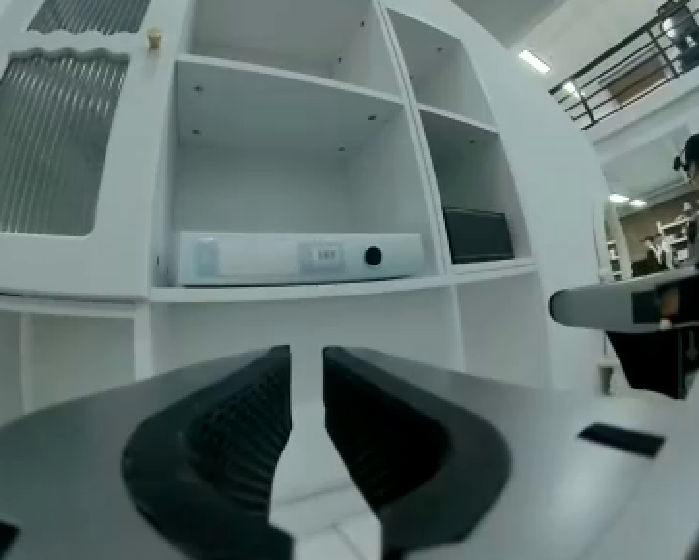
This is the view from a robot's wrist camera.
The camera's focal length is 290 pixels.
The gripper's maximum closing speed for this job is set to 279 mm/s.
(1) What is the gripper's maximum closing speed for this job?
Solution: 279 mm/s
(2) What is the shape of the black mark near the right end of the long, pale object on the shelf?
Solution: It is round.
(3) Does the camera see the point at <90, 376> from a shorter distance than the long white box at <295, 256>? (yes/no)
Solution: no
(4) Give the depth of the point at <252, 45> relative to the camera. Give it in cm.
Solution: approx. 55.4 cm
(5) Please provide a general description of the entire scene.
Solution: The photo shows a white shelving unit with several mostly empty compartments, viewed from behind a pair of dark gripper fingers. A long, pale object lies on one shelf, and a dark object rests in a compartment to its right. A bright indoor space with ceiling lights and an upper-level railing is visible in the background.
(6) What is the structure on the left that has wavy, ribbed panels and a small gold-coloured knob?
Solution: It is a white cabinet door with ribbed, translucent panels.
